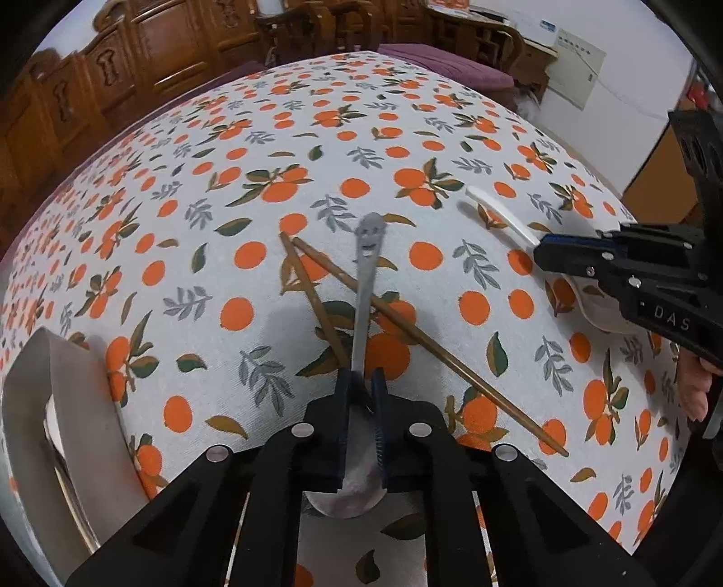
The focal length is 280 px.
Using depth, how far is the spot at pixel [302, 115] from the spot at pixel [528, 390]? 12.5 in.
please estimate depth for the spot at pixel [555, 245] 5.1 in.
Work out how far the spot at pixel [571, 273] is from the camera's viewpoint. 4.8 in.
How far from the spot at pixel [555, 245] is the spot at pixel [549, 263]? 0.5 in.
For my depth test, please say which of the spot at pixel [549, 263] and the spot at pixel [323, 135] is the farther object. The spot at pixel [323, 135].
